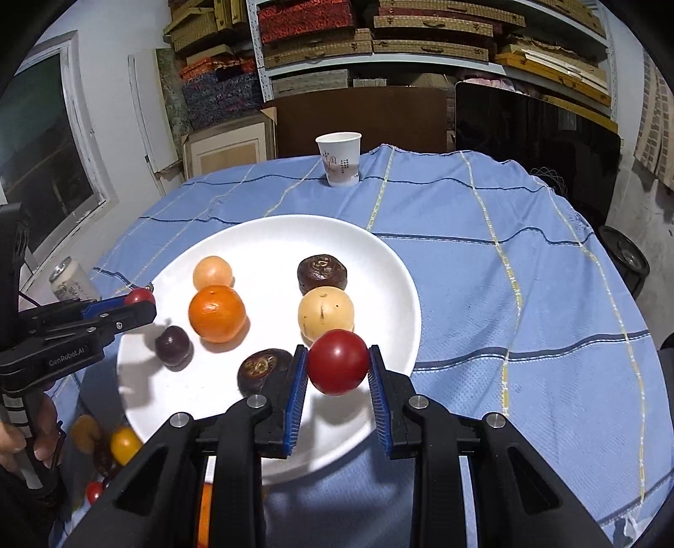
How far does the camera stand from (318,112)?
1.039 m

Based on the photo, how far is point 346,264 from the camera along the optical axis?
0.239m

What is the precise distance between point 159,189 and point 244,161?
57.1 centimetres

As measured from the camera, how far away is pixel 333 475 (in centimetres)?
12.8

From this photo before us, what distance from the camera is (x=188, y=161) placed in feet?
4.072

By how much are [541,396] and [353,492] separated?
147 mm

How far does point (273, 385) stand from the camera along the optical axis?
0.295 ft

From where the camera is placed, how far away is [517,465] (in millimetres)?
46

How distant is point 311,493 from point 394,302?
0.145 metres

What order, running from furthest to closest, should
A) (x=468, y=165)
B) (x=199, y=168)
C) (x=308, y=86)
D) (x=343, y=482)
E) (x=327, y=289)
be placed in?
(x=199, y=168), (x=308, y=86), (x=468, y=165), (x=327, y=289), (x=343, y=482)

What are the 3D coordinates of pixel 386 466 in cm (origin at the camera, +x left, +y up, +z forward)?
(-2.8, -10.6, 12.6)

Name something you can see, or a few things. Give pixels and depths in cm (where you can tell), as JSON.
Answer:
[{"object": "white plate", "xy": [379, 261], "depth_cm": 21.7}, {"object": "small dark plum", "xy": [173, 345], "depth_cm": 17.2}, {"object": "drink can", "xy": [72, 279]}, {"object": "paper cup", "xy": [339, 159], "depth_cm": 36.9}]

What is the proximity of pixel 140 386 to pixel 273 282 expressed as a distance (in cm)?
15.8

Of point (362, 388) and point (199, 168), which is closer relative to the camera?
point (362, 388)

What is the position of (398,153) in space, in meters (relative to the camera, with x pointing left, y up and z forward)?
(-0.127, 0.287, 0.492)

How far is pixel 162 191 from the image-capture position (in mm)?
1222

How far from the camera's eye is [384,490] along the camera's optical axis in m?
0.114
